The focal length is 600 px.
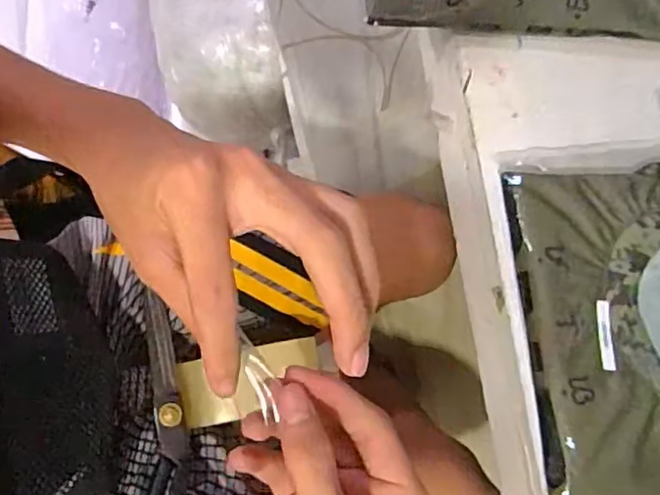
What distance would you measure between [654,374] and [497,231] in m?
0.129

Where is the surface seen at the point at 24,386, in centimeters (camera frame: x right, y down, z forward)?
(-19.0, 8.6, 34.4)

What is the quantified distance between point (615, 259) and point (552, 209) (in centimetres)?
5.1

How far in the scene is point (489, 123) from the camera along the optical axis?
1.499 ft

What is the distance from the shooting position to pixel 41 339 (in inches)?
14.02

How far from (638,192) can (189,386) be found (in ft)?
1.122

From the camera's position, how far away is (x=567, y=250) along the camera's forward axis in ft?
1.373

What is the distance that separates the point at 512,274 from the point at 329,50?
463 millimetres

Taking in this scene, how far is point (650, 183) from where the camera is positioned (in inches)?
17.50

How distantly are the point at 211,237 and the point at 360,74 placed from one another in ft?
1.995

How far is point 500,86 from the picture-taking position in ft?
1.511

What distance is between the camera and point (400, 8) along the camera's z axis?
44.9 centimetres

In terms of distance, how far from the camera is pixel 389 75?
763mm

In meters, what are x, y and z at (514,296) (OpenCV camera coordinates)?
(0.121, 0.034, 0.429)

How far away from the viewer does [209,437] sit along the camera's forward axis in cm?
43.9

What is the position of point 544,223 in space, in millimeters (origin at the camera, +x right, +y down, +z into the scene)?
(138, -16, 421)

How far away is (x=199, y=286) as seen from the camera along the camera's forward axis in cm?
21.2

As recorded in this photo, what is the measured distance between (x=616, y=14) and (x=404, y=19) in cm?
15.5
